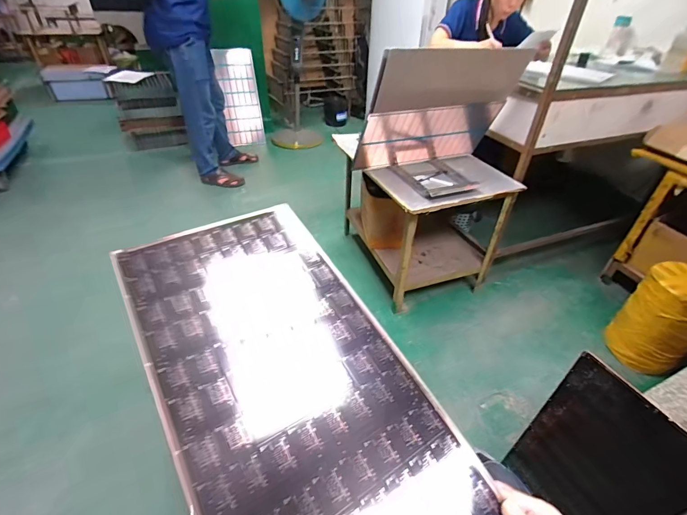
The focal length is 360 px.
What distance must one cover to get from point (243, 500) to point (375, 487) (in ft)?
0.390

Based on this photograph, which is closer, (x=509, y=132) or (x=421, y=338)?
(x=509, y=132)

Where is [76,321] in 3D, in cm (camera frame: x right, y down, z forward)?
(-91.0, 22.1, 127.9)

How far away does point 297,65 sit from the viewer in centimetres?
232.8

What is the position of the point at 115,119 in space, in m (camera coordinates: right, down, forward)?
(-1.459, -0.889, 2.400)

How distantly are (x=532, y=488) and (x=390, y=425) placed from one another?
69.6 cm

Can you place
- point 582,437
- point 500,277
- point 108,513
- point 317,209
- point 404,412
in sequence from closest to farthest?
1. point 404,412
2. point 582,437
3. point 108,513
4. point 500,277
5. point 317,209

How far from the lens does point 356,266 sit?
1598mm

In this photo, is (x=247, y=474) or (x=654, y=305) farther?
(x=654, y=305)

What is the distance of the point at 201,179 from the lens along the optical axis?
2.116 m

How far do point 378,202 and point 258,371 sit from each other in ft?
2.527

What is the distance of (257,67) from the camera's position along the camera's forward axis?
2.380 meters

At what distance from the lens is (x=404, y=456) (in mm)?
350

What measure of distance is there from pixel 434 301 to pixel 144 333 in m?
1.152

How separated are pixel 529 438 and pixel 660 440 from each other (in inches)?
11.14

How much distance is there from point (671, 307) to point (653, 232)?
446 mm

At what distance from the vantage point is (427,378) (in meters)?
1.184

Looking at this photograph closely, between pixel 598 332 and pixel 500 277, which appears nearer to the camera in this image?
pixel 598 332

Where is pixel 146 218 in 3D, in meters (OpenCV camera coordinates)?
(-1.073, -0.211, 2.027)

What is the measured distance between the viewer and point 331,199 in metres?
2.078

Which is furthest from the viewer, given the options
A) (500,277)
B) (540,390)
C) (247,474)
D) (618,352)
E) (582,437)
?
(500,277)

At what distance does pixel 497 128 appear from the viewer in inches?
46.80

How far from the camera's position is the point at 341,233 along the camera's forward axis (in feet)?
5.962
